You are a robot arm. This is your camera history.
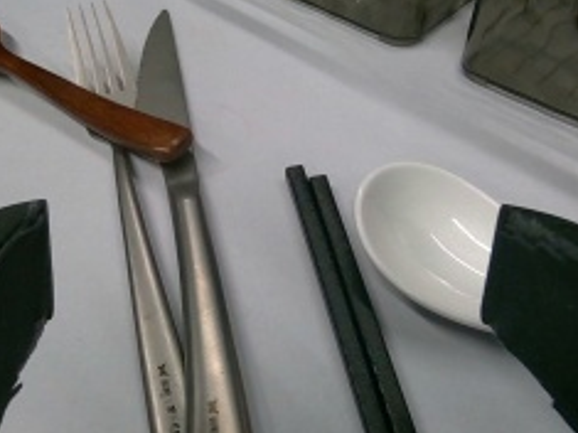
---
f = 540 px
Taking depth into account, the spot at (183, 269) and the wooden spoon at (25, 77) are 11.4 cm apart.
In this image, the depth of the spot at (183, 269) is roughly 15.4 cm.
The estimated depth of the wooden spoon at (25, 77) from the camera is 20.1 cm.
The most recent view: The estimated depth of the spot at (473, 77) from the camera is 21.0 cm.
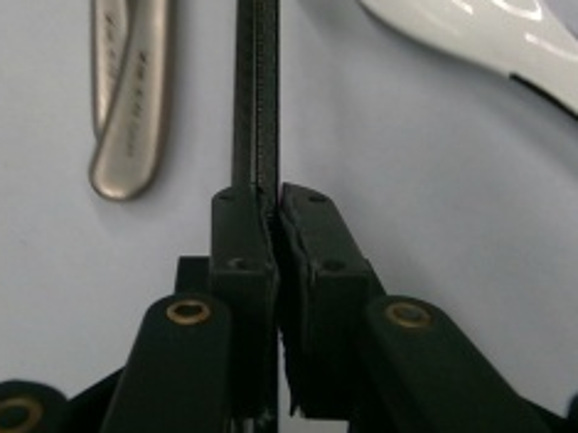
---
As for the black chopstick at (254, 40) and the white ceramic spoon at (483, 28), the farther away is the white ceramic spoon.
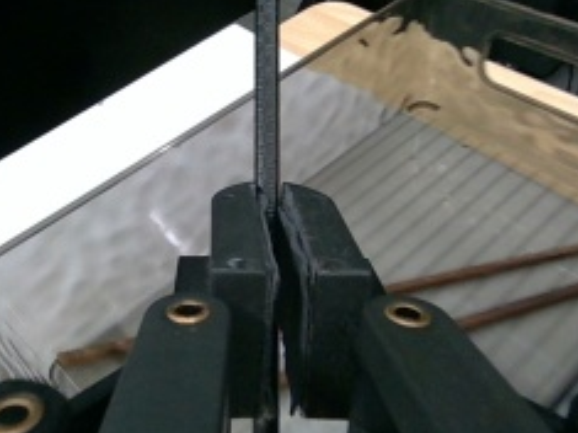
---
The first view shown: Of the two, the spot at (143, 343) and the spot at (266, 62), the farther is the spot at (266, 62).
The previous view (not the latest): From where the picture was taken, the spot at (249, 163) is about 9.3 cm away.
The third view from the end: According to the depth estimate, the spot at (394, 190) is 15.4 cm from the camera.
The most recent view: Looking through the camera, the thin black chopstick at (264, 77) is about 9.7 cm away.
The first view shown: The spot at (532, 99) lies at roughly 19.9 cm from the camera.
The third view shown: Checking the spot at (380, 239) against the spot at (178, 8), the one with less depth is the spot at (380, 239).
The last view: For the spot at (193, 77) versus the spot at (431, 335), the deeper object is the spot at (193, 77).
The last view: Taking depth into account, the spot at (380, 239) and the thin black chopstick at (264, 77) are 17.9 cm apart.
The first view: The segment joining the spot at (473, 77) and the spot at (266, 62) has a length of 8.0 cm.
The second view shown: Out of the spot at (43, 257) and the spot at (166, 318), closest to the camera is the spot at (166, 318).
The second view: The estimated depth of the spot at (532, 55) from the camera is 13.1 cm.
